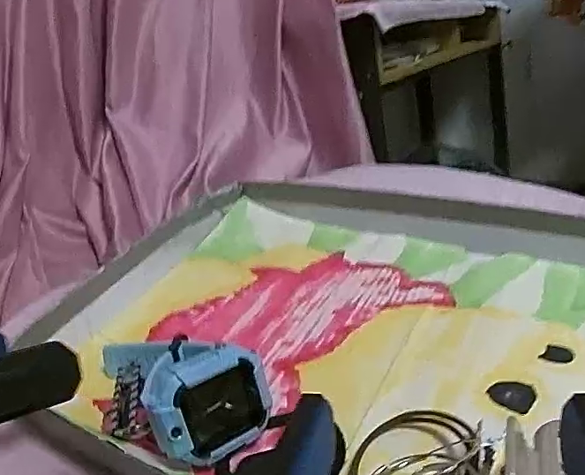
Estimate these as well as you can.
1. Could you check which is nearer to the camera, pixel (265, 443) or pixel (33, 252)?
Pixel (265, 443)
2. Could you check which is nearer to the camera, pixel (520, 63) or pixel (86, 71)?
Pixel (86, 71)
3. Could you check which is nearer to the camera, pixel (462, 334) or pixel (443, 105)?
Pixel (462, 334)
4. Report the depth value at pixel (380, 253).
361 mm
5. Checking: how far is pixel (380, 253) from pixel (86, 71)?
685 mm
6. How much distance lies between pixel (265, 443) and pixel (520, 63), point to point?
1969 mm
